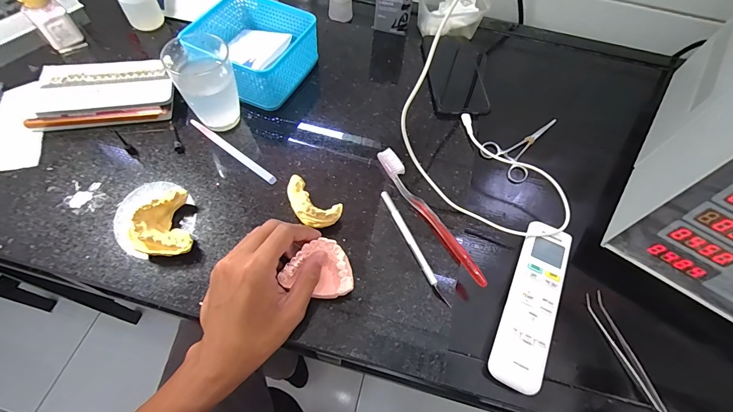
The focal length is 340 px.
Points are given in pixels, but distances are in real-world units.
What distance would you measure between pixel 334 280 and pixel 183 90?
0.266 metres

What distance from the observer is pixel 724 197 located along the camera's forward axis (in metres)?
0.290

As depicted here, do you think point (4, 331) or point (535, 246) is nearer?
point (535, 246)

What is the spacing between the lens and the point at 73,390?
1.031 metres

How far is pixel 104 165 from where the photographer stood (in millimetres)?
393

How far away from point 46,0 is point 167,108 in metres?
0.253

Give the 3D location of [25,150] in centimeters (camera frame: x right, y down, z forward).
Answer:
(-40.1, -6.5, 40.5)

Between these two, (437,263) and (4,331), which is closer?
(437,263)

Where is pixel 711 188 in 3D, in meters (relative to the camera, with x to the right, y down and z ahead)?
(0.289, -0.015, 0.289)

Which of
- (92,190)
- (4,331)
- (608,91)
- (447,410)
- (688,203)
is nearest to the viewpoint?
(688,203)

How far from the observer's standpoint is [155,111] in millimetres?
419

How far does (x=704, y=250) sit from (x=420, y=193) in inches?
10.63

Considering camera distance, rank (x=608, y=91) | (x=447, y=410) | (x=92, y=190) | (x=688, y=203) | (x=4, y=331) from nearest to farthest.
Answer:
1. (x=688, y=203)
2. (x=92, y=190)
3. (x=608, y=91)
4. (x=447, y=410)
5. (x=4, y=331)

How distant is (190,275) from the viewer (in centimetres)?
33.6

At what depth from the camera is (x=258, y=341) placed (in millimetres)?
280

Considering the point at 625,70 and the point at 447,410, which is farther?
the point at 447,410

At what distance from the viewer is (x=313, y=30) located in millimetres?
450

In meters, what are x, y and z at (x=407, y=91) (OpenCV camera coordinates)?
(0.058, -0.162, 0.485)

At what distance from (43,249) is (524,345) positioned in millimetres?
476

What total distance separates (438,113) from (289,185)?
9.07 inches

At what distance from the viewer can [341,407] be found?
955 mm

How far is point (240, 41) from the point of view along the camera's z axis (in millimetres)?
482

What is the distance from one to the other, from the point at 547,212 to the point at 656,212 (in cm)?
12.1
